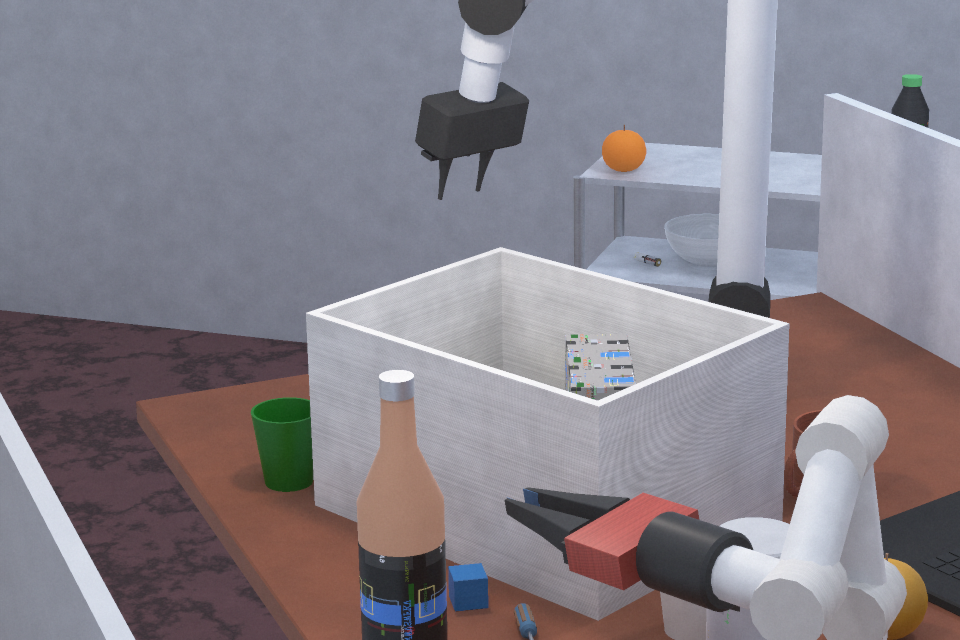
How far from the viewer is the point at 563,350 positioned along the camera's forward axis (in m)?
2.316

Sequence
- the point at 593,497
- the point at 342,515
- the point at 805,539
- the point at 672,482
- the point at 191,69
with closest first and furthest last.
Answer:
the point at 805,539
the point at 593,497
the point at 672,482
the point at 342,515
the point at 191,69

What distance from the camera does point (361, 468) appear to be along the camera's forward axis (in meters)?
2.155

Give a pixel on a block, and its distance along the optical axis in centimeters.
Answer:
[468,587], 198.1 centimeters

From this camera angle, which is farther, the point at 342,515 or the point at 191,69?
the point at 191,69

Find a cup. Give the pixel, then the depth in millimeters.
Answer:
(284, 443), 2232 millimeters

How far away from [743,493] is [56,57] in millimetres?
3286

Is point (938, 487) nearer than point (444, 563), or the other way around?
point (444, 563)

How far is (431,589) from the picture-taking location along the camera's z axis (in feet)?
5.853

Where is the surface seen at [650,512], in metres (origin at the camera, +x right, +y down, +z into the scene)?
(0.140, 0.158, 1.695)

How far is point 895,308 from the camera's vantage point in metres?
2.700

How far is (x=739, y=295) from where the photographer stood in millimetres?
2404

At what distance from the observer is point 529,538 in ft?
6.571

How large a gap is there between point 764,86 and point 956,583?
63.5cm

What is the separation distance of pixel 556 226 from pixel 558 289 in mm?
2429

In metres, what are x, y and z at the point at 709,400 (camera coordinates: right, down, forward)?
(0.225, 0.079, 2.022)

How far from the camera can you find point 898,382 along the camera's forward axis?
2.540 metres

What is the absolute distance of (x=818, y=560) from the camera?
5.093ft

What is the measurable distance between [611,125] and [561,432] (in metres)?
2.723
